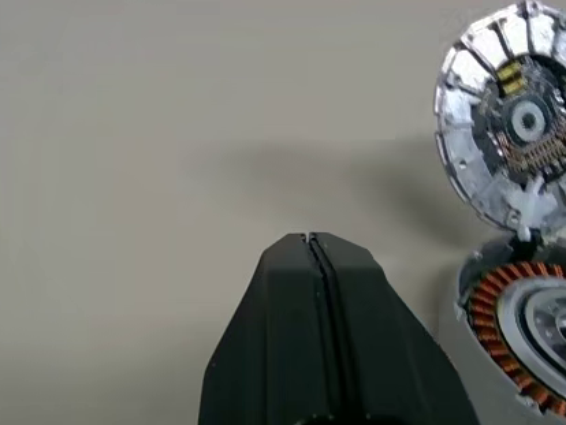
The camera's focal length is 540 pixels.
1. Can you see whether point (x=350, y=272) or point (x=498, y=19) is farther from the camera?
I think point (x=498, y=19).
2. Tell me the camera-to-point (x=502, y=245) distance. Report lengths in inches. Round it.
Somewhere near 8 inches.
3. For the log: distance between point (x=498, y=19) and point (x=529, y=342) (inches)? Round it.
I'd say 5 inches.
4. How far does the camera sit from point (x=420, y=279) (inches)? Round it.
Around 9 inches.
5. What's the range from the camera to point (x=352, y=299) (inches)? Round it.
3 inches or so.
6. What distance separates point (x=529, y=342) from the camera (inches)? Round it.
Somewhere near 7 inches.
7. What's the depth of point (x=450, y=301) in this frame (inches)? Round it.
Roughly 7 inches.
